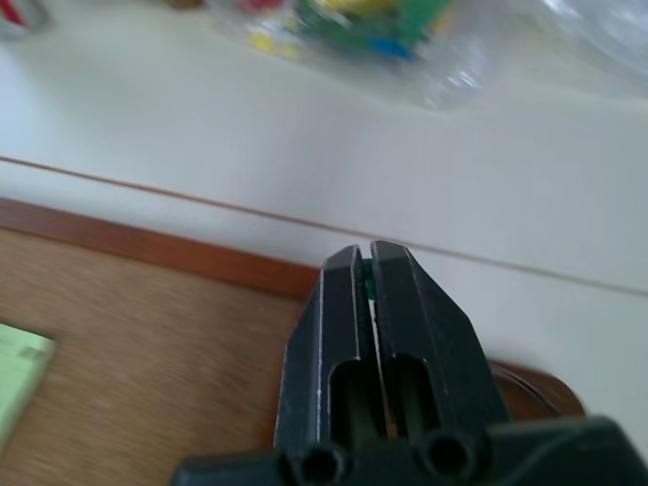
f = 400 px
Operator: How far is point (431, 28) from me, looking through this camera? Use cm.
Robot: 25.6
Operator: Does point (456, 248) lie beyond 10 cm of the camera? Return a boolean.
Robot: true
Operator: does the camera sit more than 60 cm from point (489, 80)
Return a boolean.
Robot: false
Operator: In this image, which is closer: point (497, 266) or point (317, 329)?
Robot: point (317, 329)
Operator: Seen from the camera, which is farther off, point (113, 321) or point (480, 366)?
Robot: point (113, 321)
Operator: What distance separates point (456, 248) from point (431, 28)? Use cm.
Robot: 14.7
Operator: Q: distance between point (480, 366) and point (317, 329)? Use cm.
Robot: 2.7
